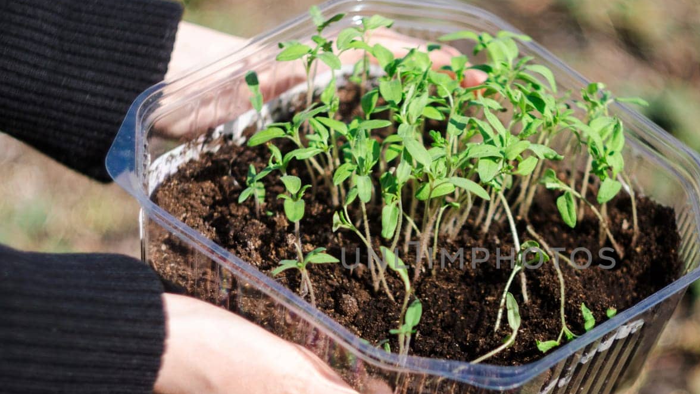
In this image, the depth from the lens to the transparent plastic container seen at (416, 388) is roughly 52.2 cm.
